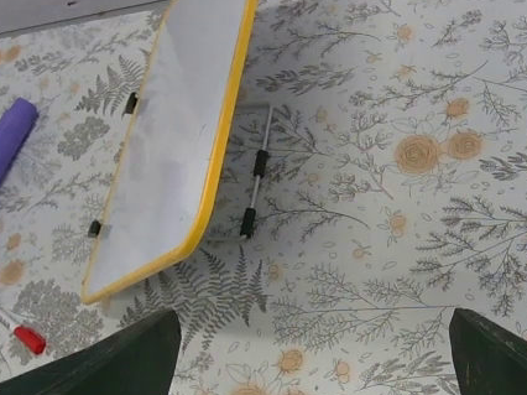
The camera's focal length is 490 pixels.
my fingertips and the marker, less than 9 inches apart?
=> no
Determine if the floral cloth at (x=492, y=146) is positioned left of the end effector.
=> no
I need to center on the whiteboard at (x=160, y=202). Shift left or right?
=> left
What is the depth gap between the gripper fingertips and the floral cloth, along the approach direction only? I need it in inches. Round it. Leave out the unit.
=> 10
How much more forward travel do the fingers need to be level with the whiteboard? I need it in inches. Round it. Leave out the unit.
=> 6
